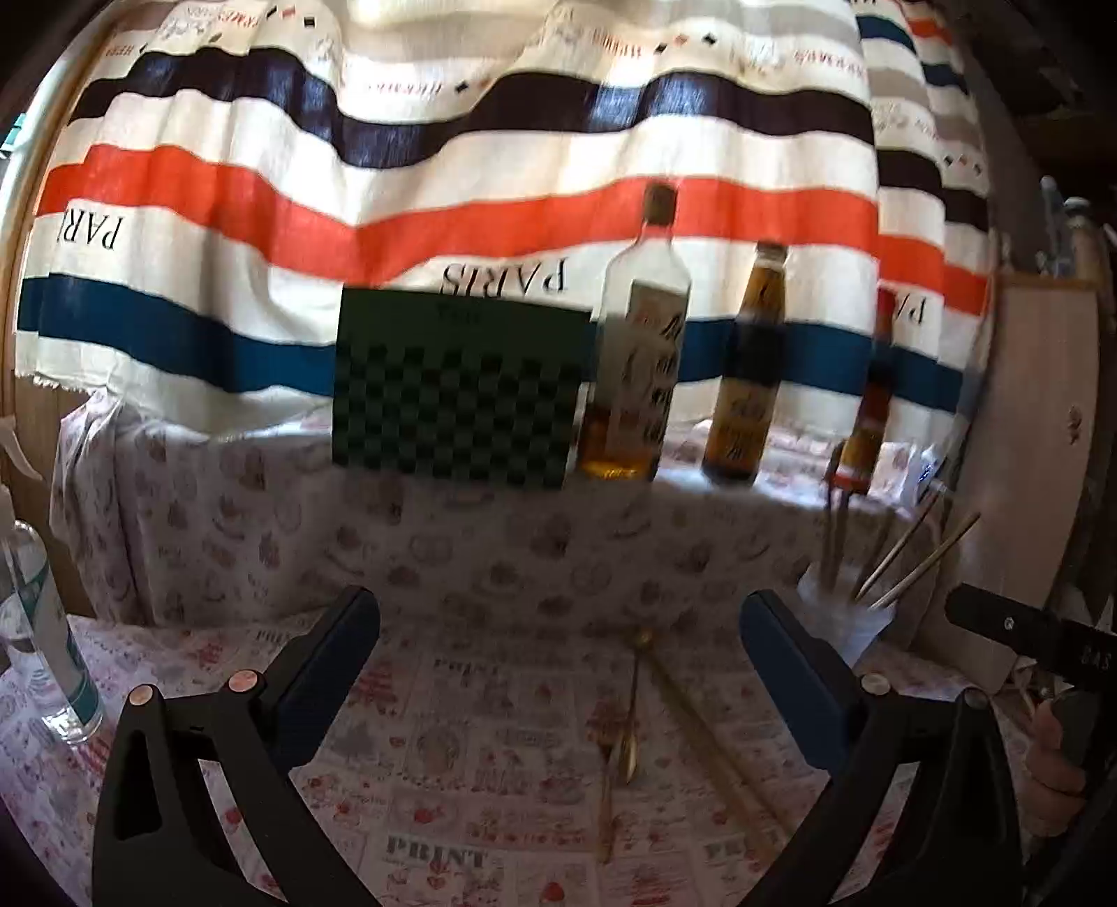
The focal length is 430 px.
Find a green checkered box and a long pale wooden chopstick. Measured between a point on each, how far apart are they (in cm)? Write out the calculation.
Green checkered box: at (444, 385), depth ≈ 27.6 cm
Long pale wooden chopstick: at (913, 578), depth ≈ 26.2 cm
Difference in the image plane ≈ 40.8 cm
Depth difference = 27.6 - 26.2 = 1.4 cm
Distance = sqrt(difference in the image plane^2 + depth difference^2) = sqrt(40.8^2 + 1.4^2) = 40.8 cm
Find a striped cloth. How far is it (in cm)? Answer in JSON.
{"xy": [362, 137], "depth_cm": 29.3}
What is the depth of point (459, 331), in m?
0.265
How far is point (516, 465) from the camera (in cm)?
30.0
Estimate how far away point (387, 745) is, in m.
0.213
